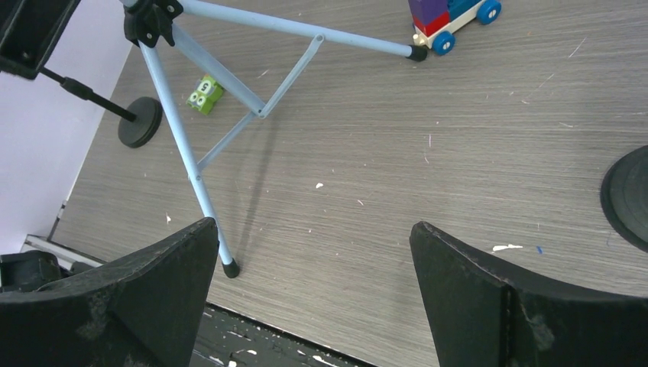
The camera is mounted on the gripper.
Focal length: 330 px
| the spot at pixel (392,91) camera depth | 44.7 centimetres. |
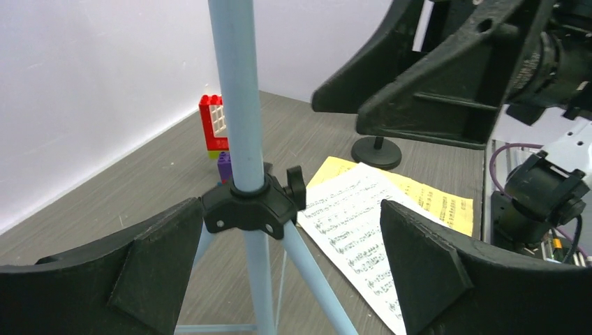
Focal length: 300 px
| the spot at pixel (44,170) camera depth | 54.4 centimetres. |
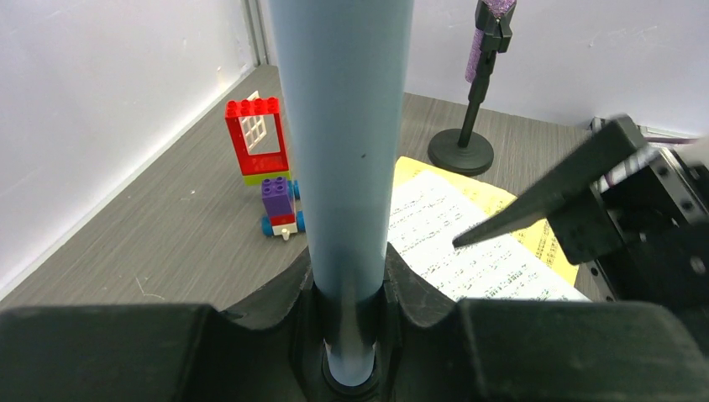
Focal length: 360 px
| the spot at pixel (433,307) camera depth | 7.8 centimetres. |
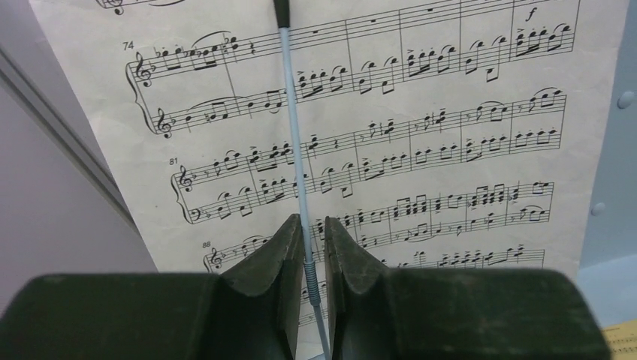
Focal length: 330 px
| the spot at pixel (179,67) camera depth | 12.1 centimetres. |
